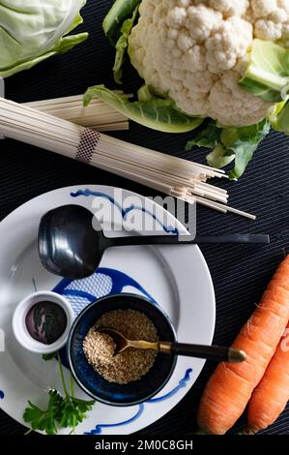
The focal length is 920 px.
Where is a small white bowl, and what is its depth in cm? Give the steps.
Pixel: (22, 323)
Edge pixels: (26, 348), (56, 293)
Apparent size = sqrt((56 - 26)^2 + (348 - 293)^2) = 63 px
Physical size ≈ 6.0 cm
Distance from the camera = focal length * physical size / apparent size = 920 * 6.0 / 63 = 87.6 cm
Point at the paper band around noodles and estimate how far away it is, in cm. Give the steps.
Pixel: (87, 145)
Edge pixels: (81, 162), (92, 130)
Apparent size = sqrt((92 - 81)^2 + (162 - 130)^2) = 34 px
Physical size ≈ 3.3 cm
Distance from the camera = focal length * physical size / apparent size = 920 * 3.3 / 34 = 89.3 cm
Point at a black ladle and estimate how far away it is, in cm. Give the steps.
Pixel: (90, 242)
Edge pixels: (38, 242), (268, 238)
Apparent size = sqrt((268 - 38)^2 + (242 - 238)^2) = 230 px
Physical size ≈ 22.4 cm
Distance from the camera = focal length * physical size / apparent size = 920 * 22.4 / 230 = 89.6 cm
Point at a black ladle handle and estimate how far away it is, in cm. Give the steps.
Pixel: (189, 240)
Edge pixels: (108, 240), (269, 238)
Apparent size = sqrt((269 - 108)^2 + (240 - 238)^2) = 161 px
Physical size ≈ 15.7 cm
Distance from the camera = focal length * physical size / apparent size = 920 * 15.7 / 161 = 89.7 cm
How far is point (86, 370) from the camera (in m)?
0.881
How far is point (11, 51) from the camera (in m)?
0.849
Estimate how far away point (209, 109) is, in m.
0.842
